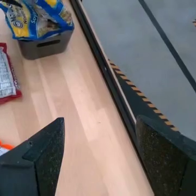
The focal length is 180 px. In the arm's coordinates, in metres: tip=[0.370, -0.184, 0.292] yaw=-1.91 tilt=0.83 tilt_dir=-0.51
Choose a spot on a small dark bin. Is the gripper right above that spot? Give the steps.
Small dark bin: pixel (44, 43)
Spot straight below the gripper: (62, 165)
Offset right in the picture ≈ -0.060 m
Offset up in the picture ≈ 0.258 m
Picture right, in the arm's axes = (cos(yaw), sin(yaw)) = (cos(-1.91), sin(-1.91)) = (-0.333, -0.943)
Picture up, in the arm's axes = (-sin(yaw), cos(yaw)) = (0.943, -0.333)
Move = offset right · picture right + offset up · picture up = -0.060 · (-0.333, -0.943) + 0.258 · (0.943, -0.333) = (0.263, -0.029) m
New position = tip + move = (0.370, -0.184) + (0.263, -0.029) = (0.633, -0.213) m
Length of the move = √(0.263² + (-0.029)²) = 0.265 m
Lined up (within 0.02 m)? 0.265 ≥ 0.02, so no
